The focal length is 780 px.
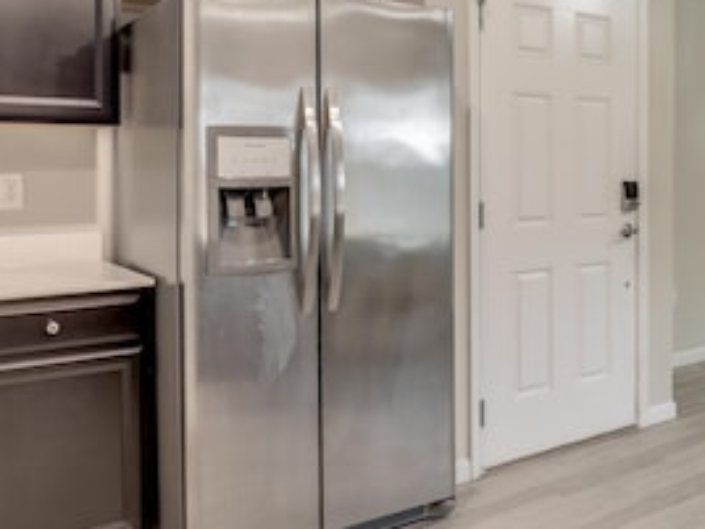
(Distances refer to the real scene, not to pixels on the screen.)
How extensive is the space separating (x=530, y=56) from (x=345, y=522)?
1969 mm

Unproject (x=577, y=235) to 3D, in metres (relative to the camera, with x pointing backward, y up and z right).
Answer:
(-3.45, 0.14, 1.03)

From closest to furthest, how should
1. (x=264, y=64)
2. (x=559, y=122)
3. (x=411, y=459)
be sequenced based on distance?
(x=264, y=64) < (x=411, y=459) < (x=559, y=122)

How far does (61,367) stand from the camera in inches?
99.7

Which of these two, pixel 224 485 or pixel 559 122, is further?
pixel 559 122

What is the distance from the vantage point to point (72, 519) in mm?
2594

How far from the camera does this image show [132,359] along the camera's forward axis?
2.63 metres

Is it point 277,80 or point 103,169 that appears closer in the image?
point 277,80

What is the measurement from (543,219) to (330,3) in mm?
1430

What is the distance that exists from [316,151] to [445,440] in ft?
3.79

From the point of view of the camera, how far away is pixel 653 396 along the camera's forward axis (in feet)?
12.5

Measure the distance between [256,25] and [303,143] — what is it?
0.39 meters

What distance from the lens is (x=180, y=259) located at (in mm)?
2447

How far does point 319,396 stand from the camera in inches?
103

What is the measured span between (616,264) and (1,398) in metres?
2.54

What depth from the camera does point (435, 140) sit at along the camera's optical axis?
268 cm

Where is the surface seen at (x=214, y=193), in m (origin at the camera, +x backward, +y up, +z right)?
(-2.38, 0.22, -0.40)

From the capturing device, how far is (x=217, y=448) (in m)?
2.49

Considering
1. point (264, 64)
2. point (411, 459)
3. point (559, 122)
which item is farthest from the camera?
point (559, 122)

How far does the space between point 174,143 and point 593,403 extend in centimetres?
228

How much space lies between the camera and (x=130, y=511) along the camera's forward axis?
2.68m

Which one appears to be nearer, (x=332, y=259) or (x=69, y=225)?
(x=332, y=259)

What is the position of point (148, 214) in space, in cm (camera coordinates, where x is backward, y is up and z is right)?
(-267, 18, -65)
